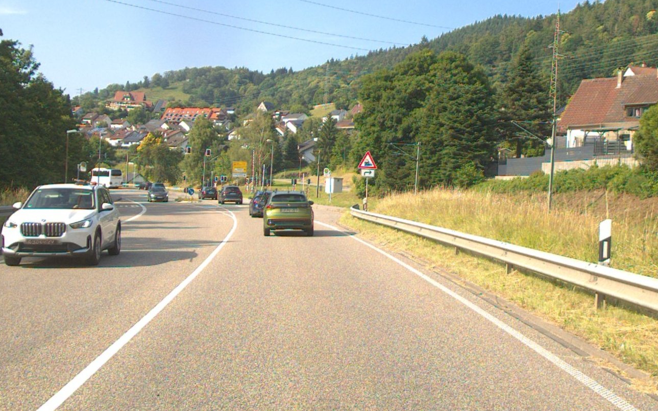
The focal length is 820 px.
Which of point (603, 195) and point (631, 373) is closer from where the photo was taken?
point (631, 373)

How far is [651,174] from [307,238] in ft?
129

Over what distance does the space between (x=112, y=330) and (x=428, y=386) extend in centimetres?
400

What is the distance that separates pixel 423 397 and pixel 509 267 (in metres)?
7.78

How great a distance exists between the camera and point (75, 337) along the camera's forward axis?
28.5 feet

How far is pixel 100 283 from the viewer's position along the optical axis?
1375cm

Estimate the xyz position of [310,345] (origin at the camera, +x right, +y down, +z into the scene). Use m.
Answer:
(-0.19, 1.34, 8.28)

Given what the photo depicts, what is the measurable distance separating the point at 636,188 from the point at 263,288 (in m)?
52.5

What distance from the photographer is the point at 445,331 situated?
9.12 meters

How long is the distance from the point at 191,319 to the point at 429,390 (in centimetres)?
422

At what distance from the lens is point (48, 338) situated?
8.60m

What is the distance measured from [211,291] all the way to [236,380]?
5.89m

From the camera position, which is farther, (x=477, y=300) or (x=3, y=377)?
(x=477, y=300)

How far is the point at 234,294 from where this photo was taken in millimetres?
12212

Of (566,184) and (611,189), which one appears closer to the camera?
(611,189)

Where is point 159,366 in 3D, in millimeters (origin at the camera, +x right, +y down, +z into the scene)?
(-1478, 1338, 7241)

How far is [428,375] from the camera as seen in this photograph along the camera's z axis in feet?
22.7

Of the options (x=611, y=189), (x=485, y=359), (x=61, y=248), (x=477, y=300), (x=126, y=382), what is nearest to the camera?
(x=126, y=382)

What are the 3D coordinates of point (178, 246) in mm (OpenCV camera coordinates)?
(-4188, 1072, 22991)

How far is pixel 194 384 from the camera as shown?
6677 mm

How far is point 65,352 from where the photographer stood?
7.90 m

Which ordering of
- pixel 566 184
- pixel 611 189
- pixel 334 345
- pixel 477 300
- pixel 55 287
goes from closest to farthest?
pixel 334 345
pixel 477 300
pixel 55 287
pixel 611 189
pixel 566 184

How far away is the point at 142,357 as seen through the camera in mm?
7595
